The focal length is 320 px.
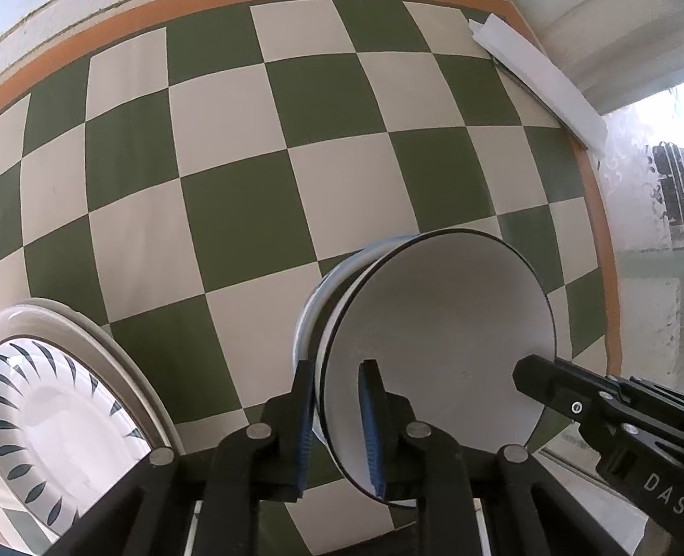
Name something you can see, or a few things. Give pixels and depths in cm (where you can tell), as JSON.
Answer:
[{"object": "top bowl", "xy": [436, 339], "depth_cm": 14.2}, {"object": "checkered table", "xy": [238, 203], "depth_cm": 19.7}, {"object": "plates", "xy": [67, 406]}]

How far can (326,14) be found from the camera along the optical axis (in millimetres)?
212

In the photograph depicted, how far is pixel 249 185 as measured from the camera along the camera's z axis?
7.81 inches

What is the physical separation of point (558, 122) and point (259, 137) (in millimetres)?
321

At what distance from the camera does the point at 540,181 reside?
25.5 centimetres

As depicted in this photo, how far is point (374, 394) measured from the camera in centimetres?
9.4

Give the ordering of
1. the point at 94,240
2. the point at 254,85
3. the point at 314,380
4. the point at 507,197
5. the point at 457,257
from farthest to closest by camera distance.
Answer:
the point at 507,197, the point at 254,85, the point at 94,240, the point at 457,257, the point at 314,380

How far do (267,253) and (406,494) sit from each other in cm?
16.5

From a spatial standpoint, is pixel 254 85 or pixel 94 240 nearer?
pixel 94 240

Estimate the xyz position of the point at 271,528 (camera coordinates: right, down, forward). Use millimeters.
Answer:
(-56, 202, 194)

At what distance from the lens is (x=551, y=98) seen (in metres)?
0.246

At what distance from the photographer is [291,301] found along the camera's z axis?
203mm

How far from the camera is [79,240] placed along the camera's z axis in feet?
0.555

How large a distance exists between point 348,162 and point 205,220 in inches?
4.13

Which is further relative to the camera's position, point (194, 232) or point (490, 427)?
point (194, 232)

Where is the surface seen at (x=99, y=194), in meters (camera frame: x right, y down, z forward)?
(-0.172, -0.061, 0.173)

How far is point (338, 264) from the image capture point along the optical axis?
0.683 ft

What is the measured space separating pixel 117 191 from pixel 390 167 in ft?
0.647
